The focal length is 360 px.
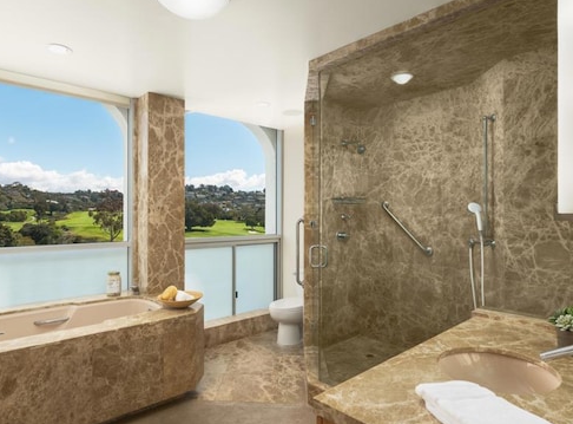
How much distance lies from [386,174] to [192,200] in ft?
6.63

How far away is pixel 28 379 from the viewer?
197cm

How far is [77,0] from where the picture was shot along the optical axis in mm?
1811

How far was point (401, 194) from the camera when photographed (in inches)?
129

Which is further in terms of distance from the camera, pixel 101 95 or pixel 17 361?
pixel 101 95

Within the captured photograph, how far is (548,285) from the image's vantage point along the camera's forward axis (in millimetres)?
2228

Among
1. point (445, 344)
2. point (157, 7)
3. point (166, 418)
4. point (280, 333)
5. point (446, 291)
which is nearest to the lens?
point (445, 344)

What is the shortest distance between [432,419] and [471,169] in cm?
232

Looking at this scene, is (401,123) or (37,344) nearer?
(37,344)

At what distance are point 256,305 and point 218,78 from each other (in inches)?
106

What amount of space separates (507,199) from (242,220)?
2747 mm

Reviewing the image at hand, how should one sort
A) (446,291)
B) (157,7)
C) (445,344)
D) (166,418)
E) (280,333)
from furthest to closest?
(280,333) > (446,291) > (166,418) > (157,7) > (445,344)

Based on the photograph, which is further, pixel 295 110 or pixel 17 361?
pixel 295 110

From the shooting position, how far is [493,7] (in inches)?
72.6

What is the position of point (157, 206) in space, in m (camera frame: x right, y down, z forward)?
(-1.21, -0.05, 3.31)

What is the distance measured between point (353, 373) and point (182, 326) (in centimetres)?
137

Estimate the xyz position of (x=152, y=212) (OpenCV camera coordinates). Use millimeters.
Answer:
(-1243, 2, 3284)

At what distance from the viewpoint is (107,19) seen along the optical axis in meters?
2.00

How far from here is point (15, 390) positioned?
1929 millimetres

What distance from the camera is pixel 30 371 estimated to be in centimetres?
198

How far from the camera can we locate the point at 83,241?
10.3ft

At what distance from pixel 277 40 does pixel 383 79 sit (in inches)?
35.6

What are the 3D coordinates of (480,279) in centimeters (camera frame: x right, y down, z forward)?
(143, 50, 273)
